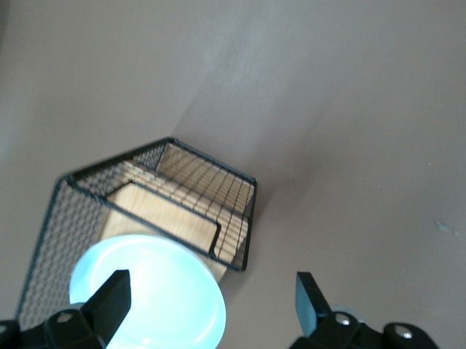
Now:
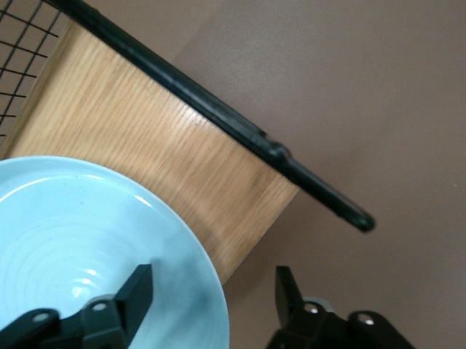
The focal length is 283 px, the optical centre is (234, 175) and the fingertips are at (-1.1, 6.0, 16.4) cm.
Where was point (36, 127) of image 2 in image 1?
[112, 221]
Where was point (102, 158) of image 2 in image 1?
[149, 227]
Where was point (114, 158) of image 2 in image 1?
[155, 226]
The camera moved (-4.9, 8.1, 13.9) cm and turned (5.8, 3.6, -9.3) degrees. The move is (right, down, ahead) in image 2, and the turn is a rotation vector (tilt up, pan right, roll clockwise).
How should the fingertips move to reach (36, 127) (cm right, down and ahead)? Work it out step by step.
In image 1: (112, 221)
Lens distortion: small
Without the rotation = (112, 221) rotated by (-5.8, -3.6, 9.3) degrees = (79, 230)
Disparity in y = 230 - 127 = 103 px
Pixels from centre = 230 - 175 = 55 px
Depth = (focal length * move down - pixels from centre * move ahead) / disparity = (283 * 8.1 - 55 * 13.9) / 103 = (2292.3 - 764.5) / 103 = 1527.8 / 103 = 14.8 cm
Right of the camera: about -10.5 cm
Down from the camera: about -2.6 cm
From the fingertips = (right, down, depth) - fingertips = (-10.5, -2.6, 14.8) - (-1.1, 6.0, 16.4) = (-9.4, -8.6, -1.6) cm
Between the fingers? no
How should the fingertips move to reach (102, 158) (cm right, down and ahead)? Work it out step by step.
In image 1: (149, 227)
Lens distortion: small
Without the rotation = (149, 227) rotated by (-5.8, -3.6, 9.3) degrees = (117, 242)
Disparity in y = 242 - 158 = 84 px
Pixels from centre = 242 - 175 = 67 px
Depth = (focal length * move down - pixels from centre * move ahead) / disparity = (283 * 8.1 - 67 * 13.9) / 84 = (2292.3 - 931.3) / 84 = 1361 / 84 = 16.2 cm
Right of the camera = (x - centre x) * depth / focal length = (102 - 234) * 16.2 / 283 = -7.6 cm
Down from the camera = (y - centre y) * depth / focal length = (158 - 175) * 16.2 / 283 = -1.0 cm
From the fingertips = (right, down, depth) - fingertips = (-7.6, -1.0, 16.2) - (-1.1, 6.0, 16.4) = (-6.5, -7.0, -0.2) cm
Between the fingers? no
